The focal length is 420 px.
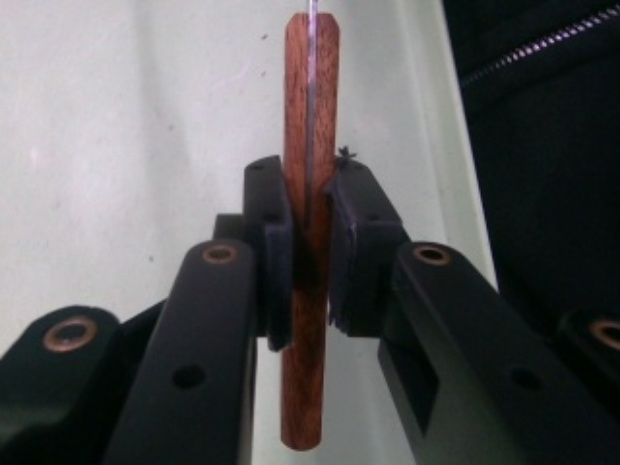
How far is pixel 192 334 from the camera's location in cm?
5.9

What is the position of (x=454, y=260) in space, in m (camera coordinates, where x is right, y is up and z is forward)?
(0.027, -0.005, 0.082)

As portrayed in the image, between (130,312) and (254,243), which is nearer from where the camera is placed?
(254,243)

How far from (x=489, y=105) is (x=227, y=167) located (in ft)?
0.359

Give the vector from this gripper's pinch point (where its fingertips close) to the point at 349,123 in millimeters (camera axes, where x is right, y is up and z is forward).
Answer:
(20, 39, 61)

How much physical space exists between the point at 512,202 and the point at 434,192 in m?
0.040

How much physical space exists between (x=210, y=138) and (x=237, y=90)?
0.023 meters

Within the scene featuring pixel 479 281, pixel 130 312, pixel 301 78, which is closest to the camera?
pixel 479 281

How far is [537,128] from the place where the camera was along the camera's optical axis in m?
0.172

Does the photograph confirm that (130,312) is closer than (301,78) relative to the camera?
No

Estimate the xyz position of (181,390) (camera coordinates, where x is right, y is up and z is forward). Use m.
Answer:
(-0.016, -0.019, 0.050)

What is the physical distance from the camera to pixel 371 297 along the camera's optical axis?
0.089 meters

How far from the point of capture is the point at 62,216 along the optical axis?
0.147 m

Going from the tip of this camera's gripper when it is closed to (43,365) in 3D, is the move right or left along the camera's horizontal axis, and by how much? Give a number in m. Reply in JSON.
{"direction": "left", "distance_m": 0.031}

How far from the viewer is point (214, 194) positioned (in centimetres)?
15.6

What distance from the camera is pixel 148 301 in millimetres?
146

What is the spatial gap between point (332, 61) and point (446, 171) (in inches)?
3.33

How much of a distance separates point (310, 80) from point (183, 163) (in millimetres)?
77

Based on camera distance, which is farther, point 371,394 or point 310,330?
point 371,394

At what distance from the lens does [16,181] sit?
0.481 ft

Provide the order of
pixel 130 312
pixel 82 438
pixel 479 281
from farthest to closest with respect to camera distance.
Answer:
pixel 130 312
pixel 479 281
pixel 82 438

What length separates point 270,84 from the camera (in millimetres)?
167

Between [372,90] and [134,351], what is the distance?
0.141 meters

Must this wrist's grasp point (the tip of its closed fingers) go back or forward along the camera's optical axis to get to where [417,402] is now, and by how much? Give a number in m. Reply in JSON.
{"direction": "back", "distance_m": 0.032}

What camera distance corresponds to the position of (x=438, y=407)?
0.066m

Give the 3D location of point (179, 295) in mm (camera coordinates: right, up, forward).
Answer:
(-21, -10, 67)

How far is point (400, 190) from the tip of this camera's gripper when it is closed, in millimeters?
71
